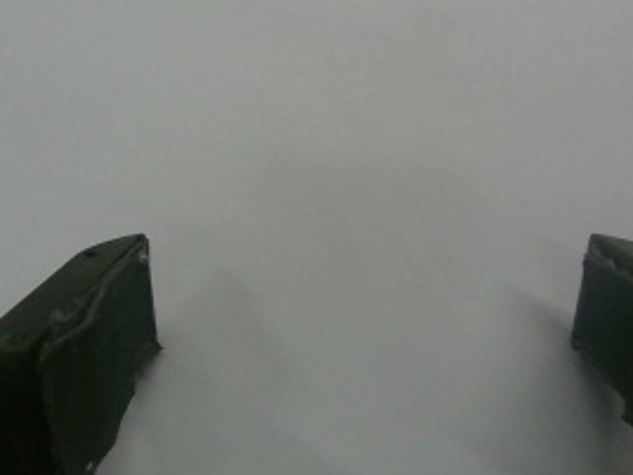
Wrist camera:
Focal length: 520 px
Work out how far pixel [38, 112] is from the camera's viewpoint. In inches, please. ~6 inches
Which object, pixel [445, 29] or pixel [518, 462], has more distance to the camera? Pixel [445, 29]
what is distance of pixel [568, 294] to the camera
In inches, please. ~5 inches
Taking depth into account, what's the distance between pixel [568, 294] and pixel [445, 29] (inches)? ~4 inches
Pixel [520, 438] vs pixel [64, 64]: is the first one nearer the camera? Yep
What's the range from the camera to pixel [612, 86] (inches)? ~6 inches
